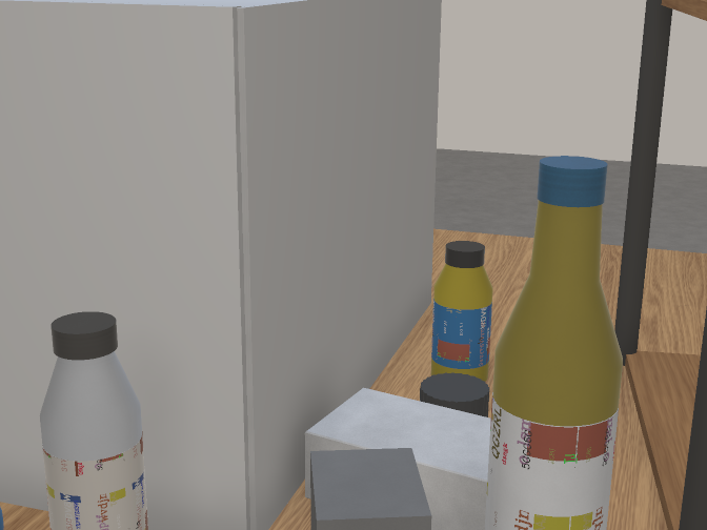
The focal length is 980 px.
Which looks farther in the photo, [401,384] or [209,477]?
[401,384]

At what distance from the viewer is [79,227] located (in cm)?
52.3

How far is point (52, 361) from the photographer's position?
0.56 meters

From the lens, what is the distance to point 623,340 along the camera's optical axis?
0.80 m

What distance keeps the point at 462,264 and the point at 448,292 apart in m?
0.02

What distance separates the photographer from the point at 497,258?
3.557 ft

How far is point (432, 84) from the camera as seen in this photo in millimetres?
858

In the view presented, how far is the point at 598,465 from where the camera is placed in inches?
18.10

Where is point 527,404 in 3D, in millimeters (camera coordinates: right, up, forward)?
(80, -64, 451)

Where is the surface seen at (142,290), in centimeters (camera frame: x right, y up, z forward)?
(-11.2, -1.4, 52.3)

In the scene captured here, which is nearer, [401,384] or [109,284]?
[109,284]

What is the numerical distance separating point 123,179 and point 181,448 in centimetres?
15.2

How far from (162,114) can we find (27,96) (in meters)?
0.08

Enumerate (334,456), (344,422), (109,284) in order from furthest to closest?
(344,422)
(109,284)
(334,456)

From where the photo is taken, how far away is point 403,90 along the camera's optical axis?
76.4cm

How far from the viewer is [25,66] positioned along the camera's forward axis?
1.657 ft

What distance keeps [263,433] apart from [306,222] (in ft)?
0.41
